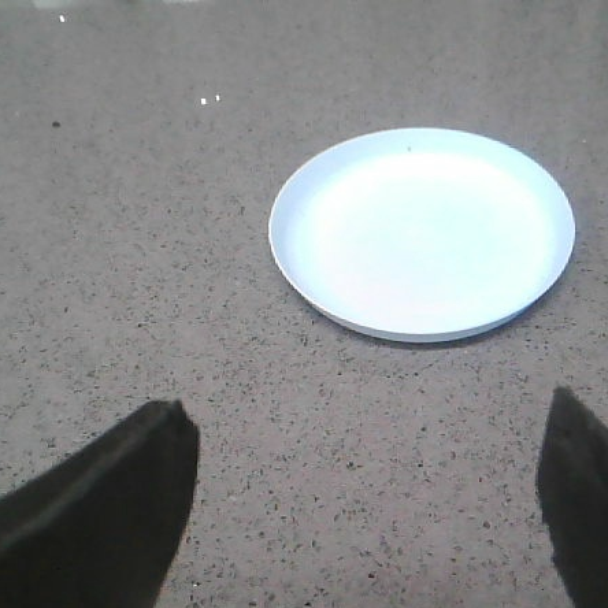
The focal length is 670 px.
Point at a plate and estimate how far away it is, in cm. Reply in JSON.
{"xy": [415, 233], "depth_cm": 43.0}
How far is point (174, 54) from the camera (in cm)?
59.6
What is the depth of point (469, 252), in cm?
41.7
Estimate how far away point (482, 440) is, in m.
0.330
